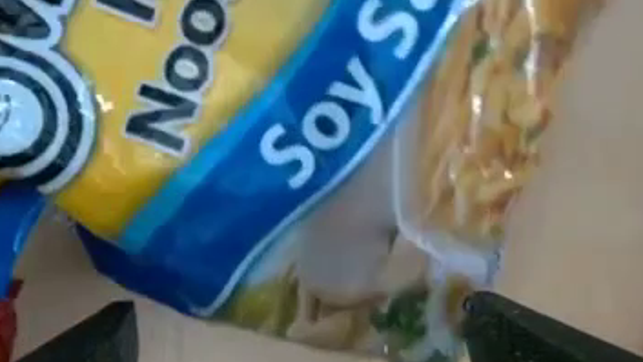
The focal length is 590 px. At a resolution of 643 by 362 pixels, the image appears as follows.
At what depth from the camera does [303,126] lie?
78 millimetres

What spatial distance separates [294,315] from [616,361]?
44mm

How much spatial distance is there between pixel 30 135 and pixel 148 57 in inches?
0.70

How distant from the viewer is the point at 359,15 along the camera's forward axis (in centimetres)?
7.8

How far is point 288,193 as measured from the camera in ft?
0.260

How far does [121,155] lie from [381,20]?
3.7 centimetres

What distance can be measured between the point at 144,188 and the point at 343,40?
3.2cm

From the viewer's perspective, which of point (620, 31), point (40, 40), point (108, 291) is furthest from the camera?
point (620, 31)

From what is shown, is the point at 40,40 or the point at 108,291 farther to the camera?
the point at 108,291

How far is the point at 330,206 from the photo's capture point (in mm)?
84

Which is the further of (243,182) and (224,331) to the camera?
(224,331)

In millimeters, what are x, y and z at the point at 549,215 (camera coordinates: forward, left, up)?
(157, -57, -9)

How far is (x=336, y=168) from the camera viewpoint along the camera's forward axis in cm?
8.1

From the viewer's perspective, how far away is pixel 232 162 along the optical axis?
7.7 cm

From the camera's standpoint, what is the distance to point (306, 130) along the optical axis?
0.079 metres

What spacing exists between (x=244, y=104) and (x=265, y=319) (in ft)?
0.104

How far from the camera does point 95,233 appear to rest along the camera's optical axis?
0.256 ft

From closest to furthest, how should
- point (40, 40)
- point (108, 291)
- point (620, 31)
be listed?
point (40, 40), point (108, 291), point (620, 31)

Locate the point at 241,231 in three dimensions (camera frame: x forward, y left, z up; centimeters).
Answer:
(7.9, 1.1, -0.7)

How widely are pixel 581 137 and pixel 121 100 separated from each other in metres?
0.121

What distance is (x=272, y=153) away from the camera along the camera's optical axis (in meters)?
0.078

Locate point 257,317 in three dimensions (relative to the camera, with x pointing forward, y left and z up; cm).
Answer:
(8.5, 0.9, -2.0)

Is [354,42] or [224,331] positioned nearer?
[354,42]
